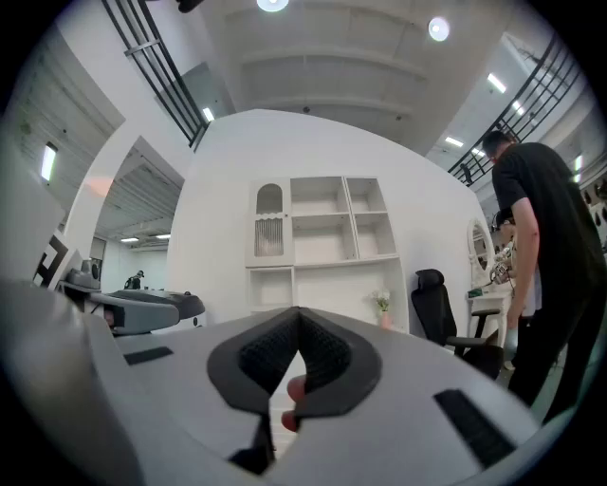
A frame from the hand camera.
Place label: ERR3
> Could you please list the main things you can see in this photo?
I can see a white shelving unit, a black office chair, a person in dark clothes, a vase of flowers, a mirror, ceiling lights and the gripper in front.
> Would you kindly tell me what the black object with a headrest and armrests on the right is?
It is an office chair.
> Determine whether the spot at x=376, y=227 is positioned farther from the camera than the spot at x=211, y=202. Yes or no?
No
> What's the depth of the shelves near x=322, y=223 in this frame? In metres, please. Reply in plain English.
Roughly 1.08 metres.
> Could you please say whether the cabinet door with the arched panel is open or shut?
The cabinet door with the arched panel is shut.
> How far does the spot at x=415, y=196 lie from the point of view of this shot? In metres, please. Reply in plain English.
It's roughly 1.24 metres from the lens.
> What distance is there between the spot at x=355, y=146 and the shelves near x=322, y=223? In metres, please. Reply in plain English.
Best guess: 1.16 metres.
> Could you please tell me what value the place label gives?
The place label gives the value ERR3.
